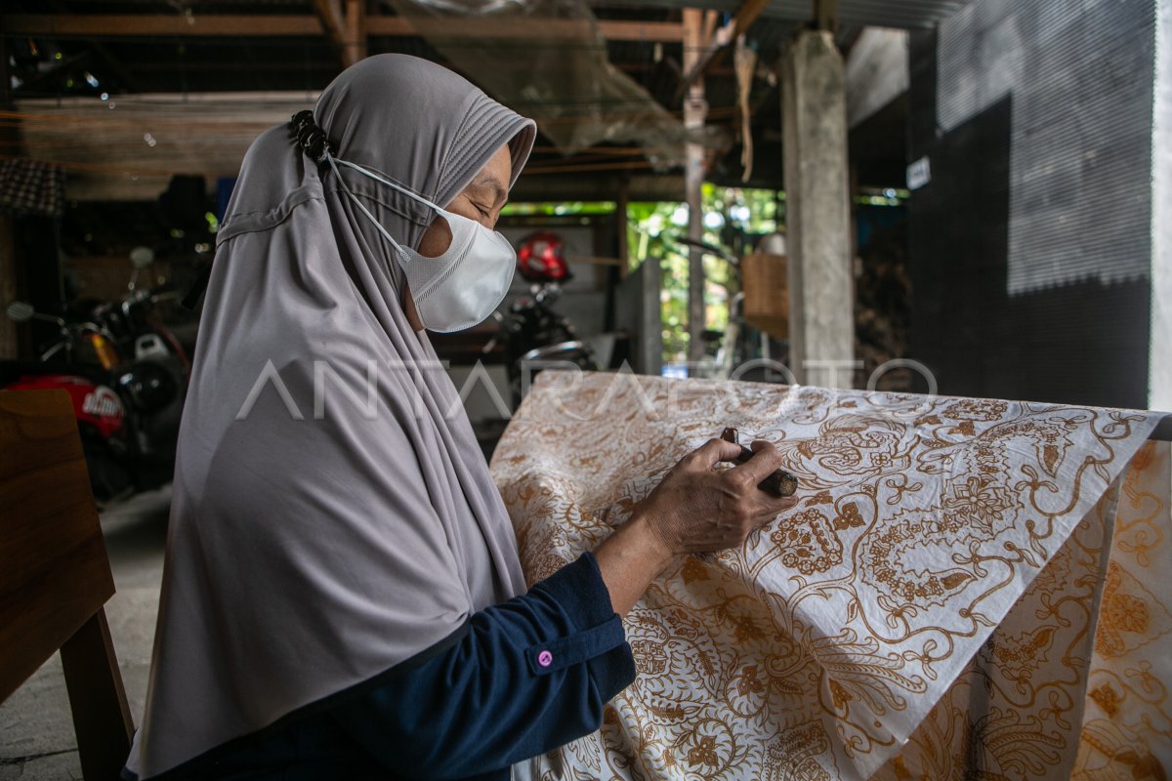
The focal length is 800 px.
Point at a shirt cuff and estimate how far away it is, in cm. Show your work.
Position in the image: (588, 628)
Endpoints: (567, 564), (606, 699)
Span in the image = √((606 - 567)² + (699 - 564)²) = 141 px
Physical span ≈ 12.4 cm
Depth = focal length · physical span / span in the image = 800 · 12.4 / 141 = 70.4 cm
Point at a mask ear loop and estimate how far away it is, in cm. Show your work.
Position in the image: (389, 184)
Endpoints: (327, 153), (444, 211)
Span in the image = √((444 - 327)² + (211 - 153)²) = 131 px
Physical span ≈ 13.0 cm
Depth = focal length · physical span / span in the image = 800 · 13.0 / 131 = 79.4 cm
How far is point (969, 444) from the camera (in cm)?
73.8
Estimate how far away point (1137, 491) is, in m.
0.703
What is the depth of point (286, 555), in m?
0.635
